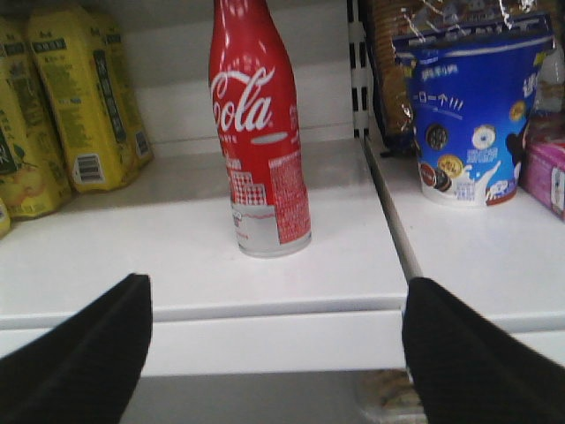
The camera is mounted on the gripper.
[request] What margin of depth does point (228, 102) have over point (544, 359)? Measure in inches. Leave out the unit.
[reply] 6.8
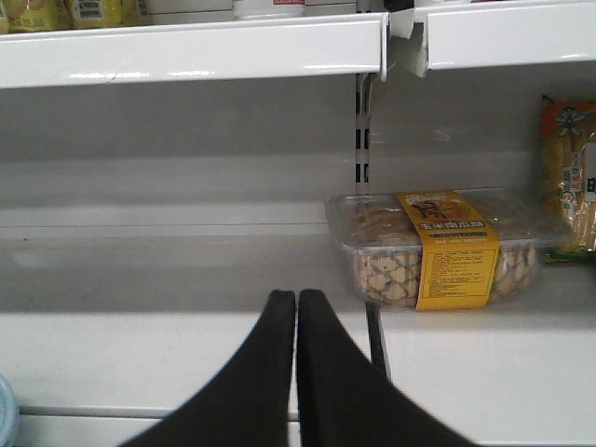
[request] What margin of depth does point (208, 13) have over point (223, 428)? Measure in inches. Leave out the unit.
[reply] 20.5
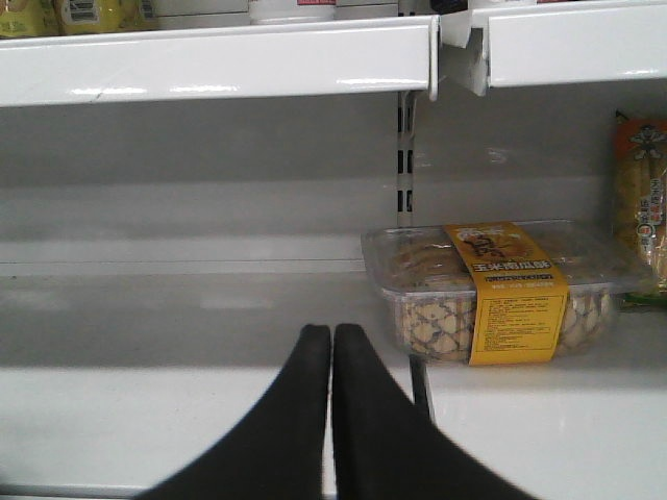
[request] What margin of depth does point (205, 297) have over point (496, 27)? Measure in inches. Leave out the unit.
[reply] 16.6
